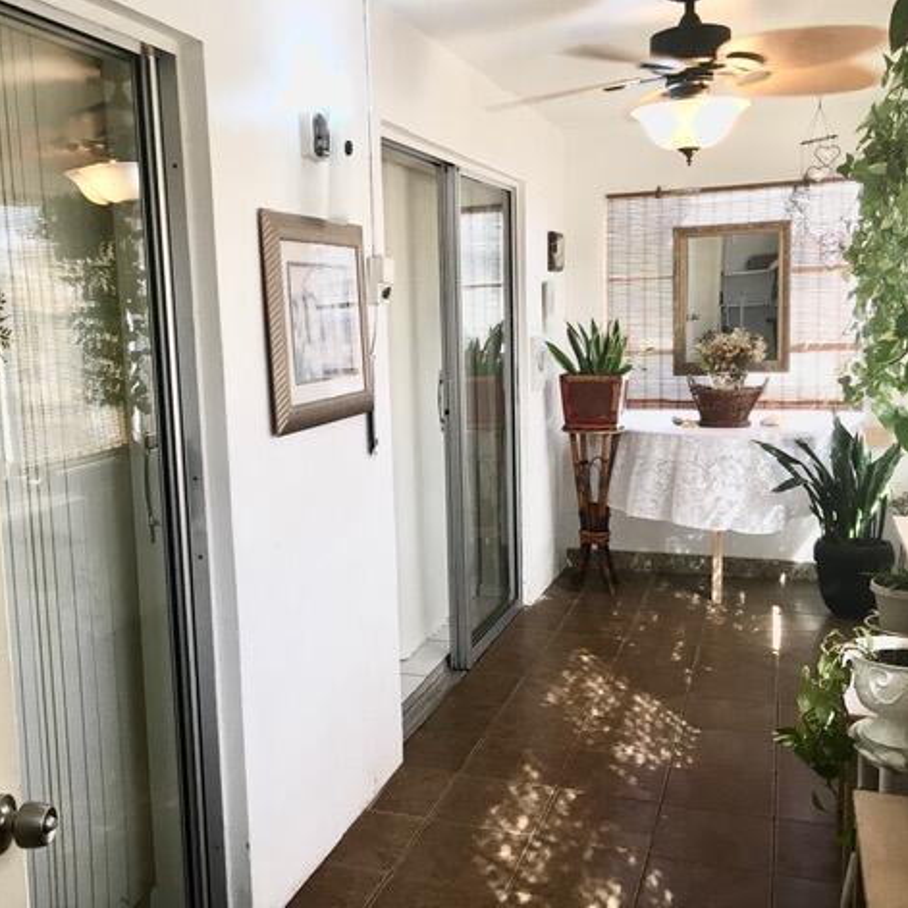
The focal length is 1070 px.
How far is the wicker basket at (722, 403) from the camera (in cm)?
500.4
